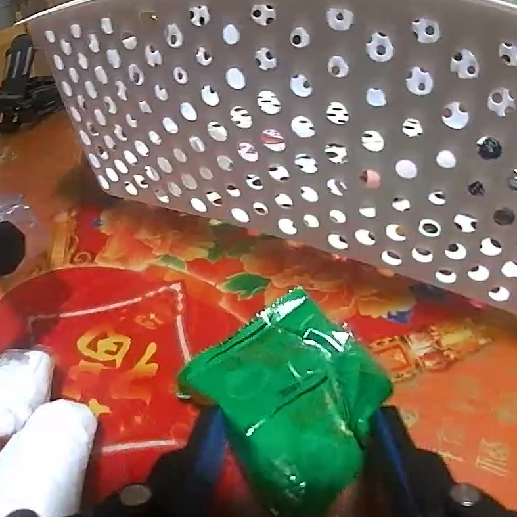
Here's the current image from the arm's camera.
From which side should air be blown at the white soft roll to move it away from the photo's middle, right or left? right
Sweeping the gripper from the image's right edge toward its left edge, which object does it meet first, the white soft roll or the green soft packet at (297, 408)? the green soft packet
